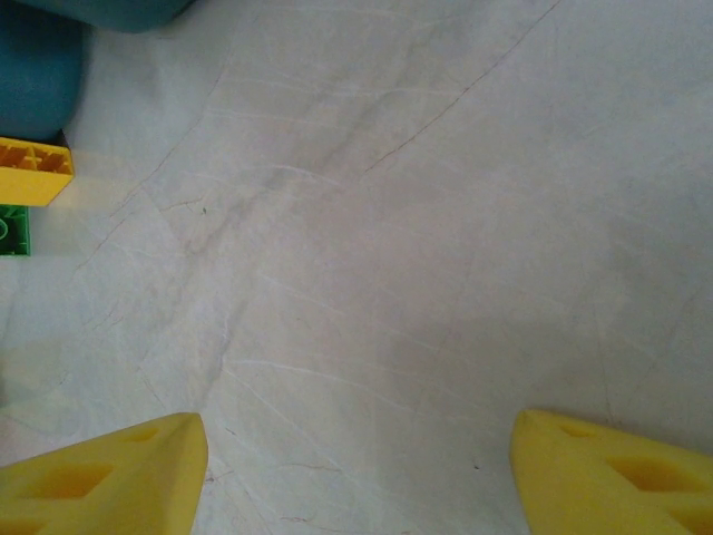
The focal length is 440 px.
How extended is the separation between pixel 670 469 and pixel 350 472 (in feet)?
0.25

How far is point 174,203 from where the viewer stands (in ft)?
0.54

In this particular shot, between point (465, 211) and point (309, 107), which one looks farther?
point (309, 107)

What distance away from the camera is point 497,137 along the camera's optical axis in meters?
0.09

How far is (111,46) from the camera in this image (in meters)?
0.18

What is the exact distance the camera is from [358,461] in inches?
4.65

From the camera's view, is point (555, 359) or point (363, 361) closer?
point (555, 359)

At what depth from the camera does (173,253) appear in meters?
0.17

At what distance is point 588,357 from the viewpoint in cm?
8.4

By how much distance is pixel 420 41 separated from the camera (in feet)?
0.34

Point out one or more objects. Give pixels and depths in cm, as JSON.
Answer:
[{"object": "teal tub wall", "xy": [39, 84], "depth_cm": 18.2}]

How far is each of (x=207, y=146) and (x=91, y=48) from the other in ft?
0.33

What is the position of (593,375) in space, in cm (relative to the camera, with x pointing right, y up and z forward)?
(4.7, -2.1, 8.4)

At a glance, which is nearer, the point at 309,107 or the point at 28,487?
the point at 28,487

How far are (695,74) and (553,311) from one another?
47mm

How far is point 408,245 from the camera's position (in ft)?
0.35

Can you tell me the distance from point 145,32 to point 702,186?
187 mm

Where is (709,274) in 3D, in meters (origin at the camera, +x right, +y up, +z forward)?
(0.061, -0.001, 0.073)
